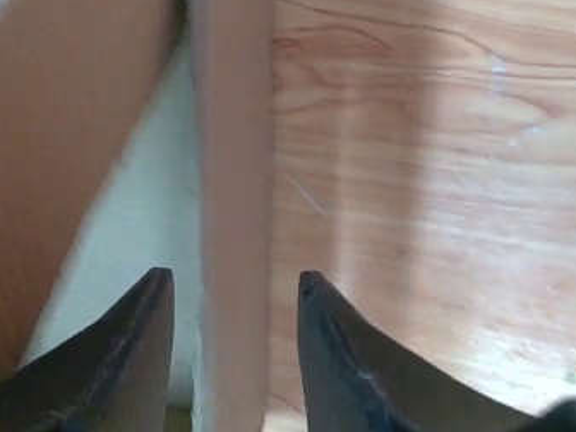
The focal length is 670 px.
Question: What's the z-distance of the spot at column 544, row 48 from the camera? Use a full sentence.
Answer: The spot at column 544, row 48 is at a depth of 211 millimetres.

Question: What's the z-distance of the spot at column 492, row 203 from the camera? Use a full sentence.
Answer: The spot at column 492, row 203 is at a depth of 221 millimetres.

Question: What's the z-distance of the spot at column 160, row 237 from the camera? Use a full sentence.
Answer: The spot at column 160, row 237 is at a depth of 234 millimetres.

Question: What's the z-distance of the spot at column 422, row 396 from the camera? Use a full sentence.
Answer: The spot at column 422, row 396 is at a depth of 82 millimetres.

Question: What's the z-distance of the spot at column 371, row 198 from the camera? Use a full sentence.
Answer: The spot at column 371, row 198 is at a depth of 227 millimetres.

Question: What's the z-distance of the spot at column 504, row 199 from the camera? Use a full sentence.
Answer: The spot at column 504, row 199 is at a depth of 220 millimetres.

